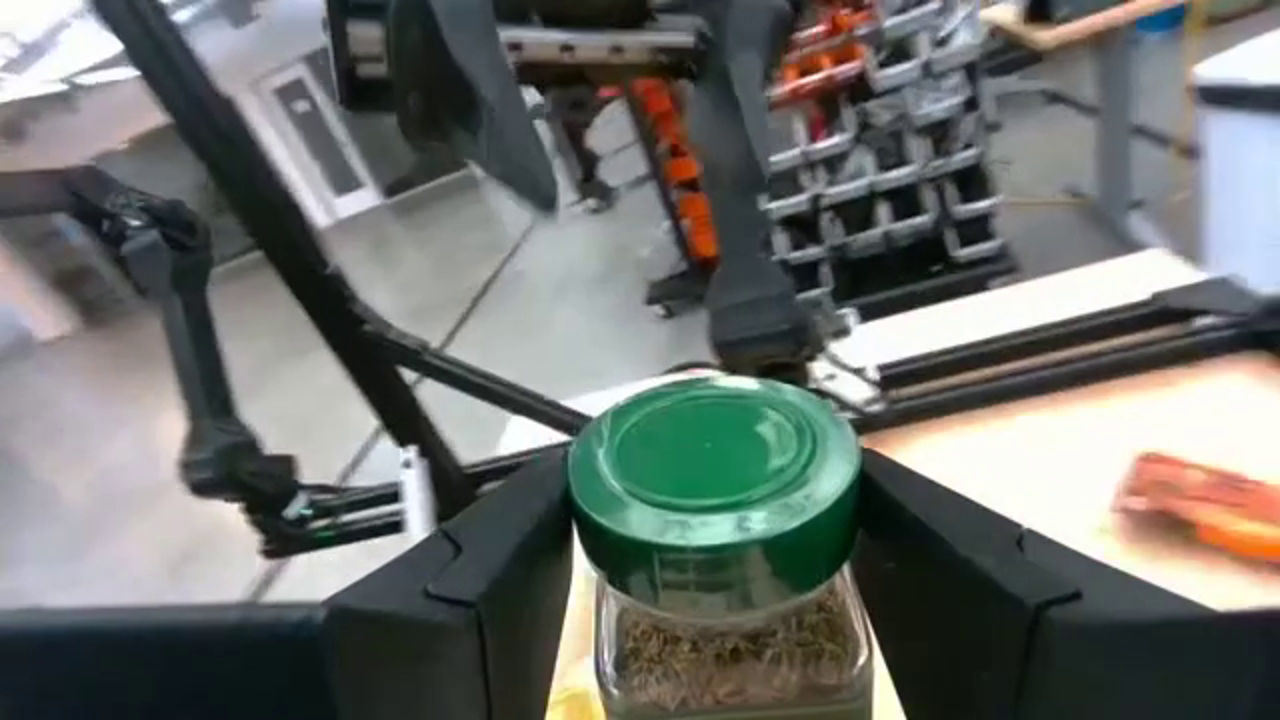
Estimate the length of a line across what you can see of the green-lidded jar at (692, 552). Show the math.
Physical span ≈ 3.6 cm
Edge pixels: (588, 559), (852, 543)
Apparent span = √((852 - 588)² + (559 - 543)²) = 264 px
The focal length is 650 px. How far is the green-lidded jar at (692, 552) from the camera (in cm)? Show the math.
Distance = focal length · physical span / apparent span = 650 · 3.6 / 264 = 8.9 cm
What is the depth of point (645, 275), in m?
3.181
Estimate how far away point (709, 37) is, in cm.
25.8
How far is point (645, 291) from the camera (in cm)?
308.3
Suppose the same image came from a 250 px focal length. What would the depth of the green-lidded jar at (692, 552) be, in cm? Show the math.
Distance = focal length · physical span / apparent span = 250 · 3.6 / 264 = 3.4 cm
